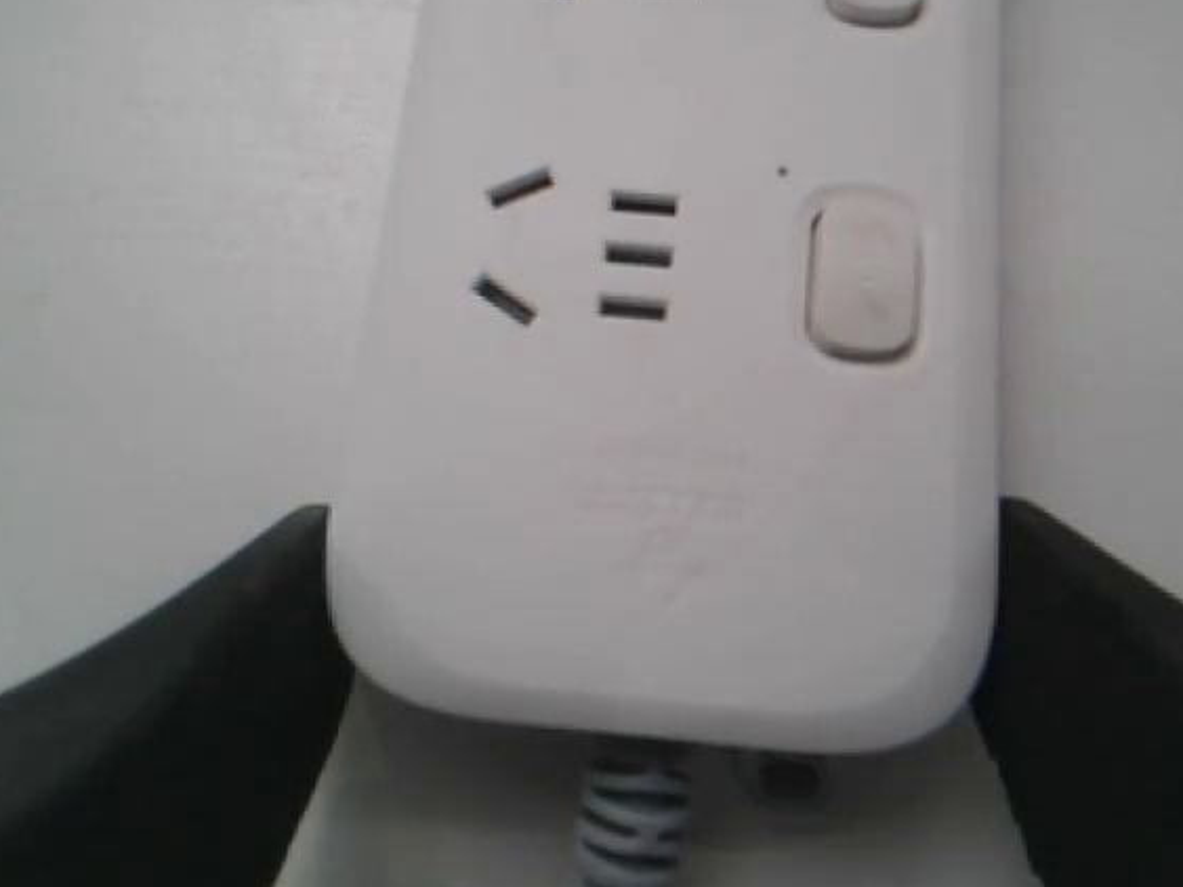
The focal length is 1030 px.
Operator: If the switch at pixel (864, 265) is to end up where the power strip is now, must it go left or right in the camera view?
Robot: left
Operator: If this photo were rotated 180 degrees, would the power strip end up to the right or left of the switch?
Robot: right
